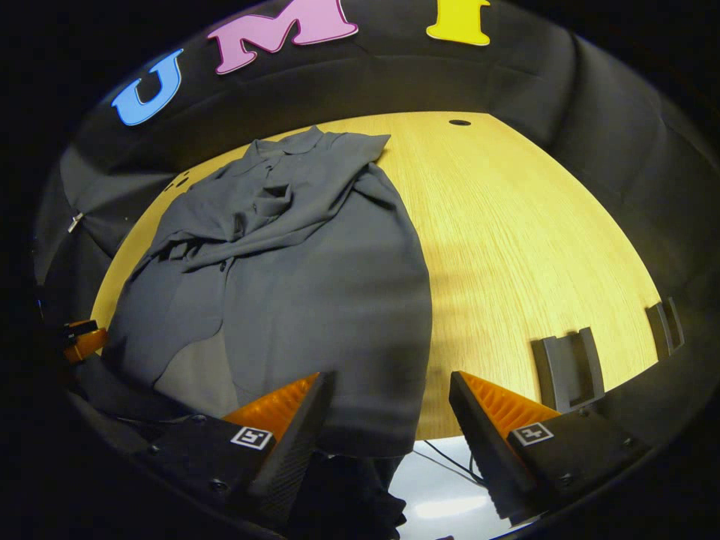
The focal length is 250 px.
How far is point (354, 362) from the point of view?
16.8 centimetres

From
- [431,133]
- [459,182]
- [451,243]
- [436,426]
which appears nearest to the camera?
[436,426]

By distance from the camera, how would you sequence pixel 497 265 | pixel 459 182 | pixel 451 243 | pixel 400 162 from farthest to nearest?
pixel 400 162 > pixel 459 182 > pixel 451 243 > pixel 497 265

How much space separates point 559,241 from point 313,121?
69.9 cm

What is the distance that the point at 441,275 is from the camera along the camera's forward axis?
0.670 feet

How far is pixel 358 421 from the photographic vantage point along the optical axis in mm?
137

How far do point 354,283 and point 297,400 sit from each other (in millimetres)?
129

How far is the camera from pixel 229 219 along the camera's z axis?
0.881 ft

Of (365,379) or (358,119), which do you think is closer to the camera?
(365,379)

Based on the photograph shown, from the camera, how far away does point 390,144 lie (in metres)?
0.405

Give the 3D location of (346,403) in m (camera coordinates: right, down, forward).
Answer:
(-0.012, 0.108, 0.148)

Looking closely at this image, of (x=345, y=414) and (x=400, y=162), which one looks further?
(x=400, y=162)

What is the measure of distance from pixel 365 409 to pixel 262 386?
3.51 inches

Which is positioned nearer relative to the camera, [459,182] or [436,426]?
[436,426]

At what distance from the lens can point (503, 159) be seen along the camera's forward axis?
12.36 inches

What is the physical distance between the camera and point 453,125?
0.438 m

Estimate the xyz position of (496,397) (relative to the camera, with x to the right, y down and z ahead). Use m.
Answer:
(0.066, 0.072, 0.090)

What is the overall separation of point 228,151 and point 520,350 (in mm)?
938

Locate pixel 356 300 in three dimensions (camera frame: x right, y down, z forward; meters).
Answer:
(-0.003, 0.029, 0.203)

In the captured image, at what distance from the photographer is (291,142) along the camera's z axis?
487 mm

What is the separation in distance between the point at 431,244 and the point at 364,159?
0.574 ft

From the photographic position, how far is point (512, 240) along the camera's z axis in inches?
8.31

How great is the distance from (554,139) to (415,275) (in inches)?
27.59
